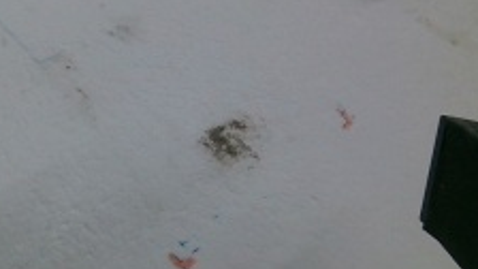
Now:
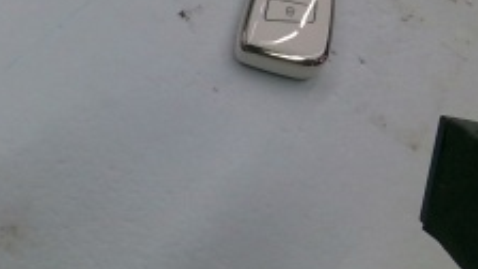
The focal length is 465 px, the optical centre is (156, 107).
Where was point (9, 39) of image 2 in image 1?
out of view
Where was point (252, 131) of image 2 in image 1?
[320, 9]
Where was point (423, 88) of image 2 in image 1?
[465, 9]
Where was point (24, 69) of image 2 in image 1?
out of view
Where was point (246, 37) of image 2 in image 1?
out of view
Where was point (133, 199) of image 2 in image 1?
[221, 31]
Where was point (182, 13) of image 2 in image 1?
out of view
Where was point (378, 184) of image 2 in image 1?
[422, 59]
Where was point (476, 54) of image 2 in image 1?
out of view
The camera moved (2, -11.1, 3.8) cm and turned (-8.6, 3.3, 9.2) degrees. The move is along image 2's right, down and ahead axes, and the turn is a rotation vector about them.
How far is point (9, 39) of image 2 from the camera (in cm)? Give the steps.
Same point in image 1: out of view, so can't triangulate
Depth ≈ 21.6 cm
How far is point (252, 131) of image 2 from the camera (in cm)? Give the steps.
Same point in image 1: (320, 9)
Lens distortion: small
Without the rotation = (320, 9) rotated by (8.6, -3.3, -9.2) degrees = (274, -88)
Shift in y = -88 - 131 = -219 px
Pixels from centre = -88 - 107 = -195 px
Depth = (focal length × move down - pixels from centre × move ahead) / shift = (465 × (-11.1) - (-195) × 3.8) / (-219) = (-5161.5 - (-741)) / (-219) = -4420.5 / (-219) = 20.2 cm
